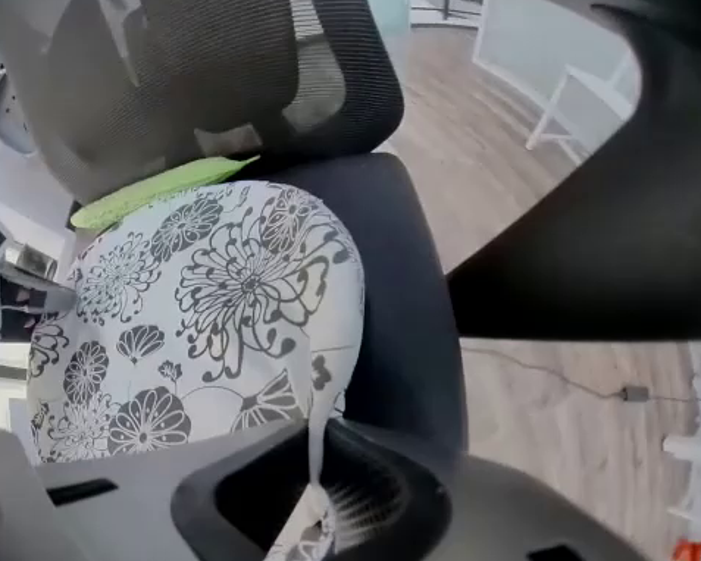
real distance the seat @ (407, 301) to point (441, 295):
1.0 inches
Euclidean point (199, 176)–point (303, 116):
5.8 inches
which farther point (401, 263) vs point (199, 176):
point (199, 176)
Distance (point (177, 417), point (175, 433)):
0.5 inches
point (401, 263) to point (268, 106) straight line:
8.2 inches
